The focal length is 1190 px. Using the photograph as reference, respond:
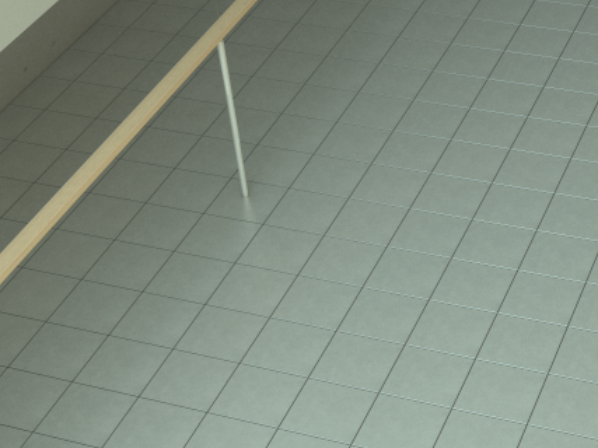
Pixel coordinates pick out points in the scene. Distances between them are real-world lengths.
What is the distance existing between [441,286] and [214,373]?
1.13m

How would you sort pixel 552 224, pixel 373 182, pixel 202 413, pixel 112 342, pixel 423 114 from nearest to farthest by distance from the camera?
pixel 202 413 < pixel 112 342 < pixel 552 224 < pixel 373 182 < pixel 423 114

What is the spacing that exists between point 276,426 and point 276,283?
95cm

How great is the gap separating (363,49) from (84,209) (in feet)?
6.67

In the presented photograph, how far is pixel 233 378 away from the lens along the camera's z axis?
516cm

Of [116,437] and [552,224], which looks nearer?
[116,437]

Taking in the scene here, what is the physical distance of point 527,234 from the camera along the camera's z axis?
580 centimetres

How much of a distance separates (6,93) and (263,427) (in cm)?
313

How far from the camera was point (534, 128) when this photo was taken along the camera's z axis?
6.56 metres

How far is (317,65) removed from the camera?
7.31 m

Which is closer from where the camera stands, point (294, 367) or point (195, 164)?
point (294, 367)

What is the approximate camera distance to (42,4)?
4772mm

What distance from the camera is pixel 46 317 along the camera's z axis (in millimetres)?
5639

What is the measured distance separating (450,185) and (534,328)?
1178mm

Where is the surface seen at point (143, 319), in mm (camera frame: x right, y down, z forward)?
(-703, 435, 5552)

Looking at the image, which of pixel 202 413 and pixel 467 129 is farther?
pixel 467 129

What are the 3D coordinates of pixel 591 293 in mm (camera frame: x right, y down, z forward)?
(1314, 293, 5393)

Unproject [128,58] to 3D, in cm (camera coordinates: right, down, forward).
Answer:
(-98, -91, 757)

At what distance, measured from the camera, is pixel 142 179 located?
21.3 ft

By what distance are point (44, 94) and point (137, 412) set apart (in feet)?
9.13

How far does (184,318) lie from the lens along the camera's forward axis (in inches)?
218

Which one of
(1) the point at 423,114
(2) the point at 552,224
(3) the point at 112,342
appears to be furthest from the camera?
(1) the point at 423,114

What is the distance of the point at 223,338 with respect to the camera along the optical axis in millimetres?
5392
